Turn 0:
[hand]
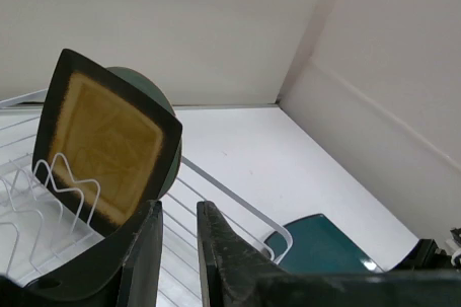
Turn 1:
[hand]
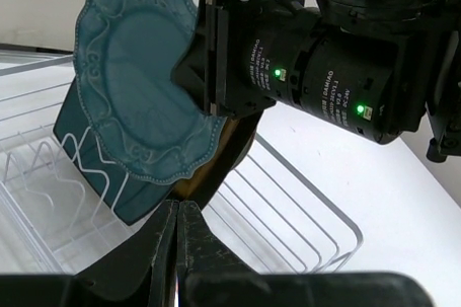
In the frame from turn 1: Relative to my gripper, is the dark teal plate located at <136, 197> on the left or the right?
left

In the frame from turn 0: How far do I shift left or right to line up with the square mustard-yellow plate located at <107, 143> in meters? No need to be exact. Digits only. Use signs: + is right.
-0.09

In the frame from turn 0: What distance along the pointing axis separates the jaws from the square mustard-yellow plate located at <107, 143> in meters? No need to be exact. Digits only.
0.23

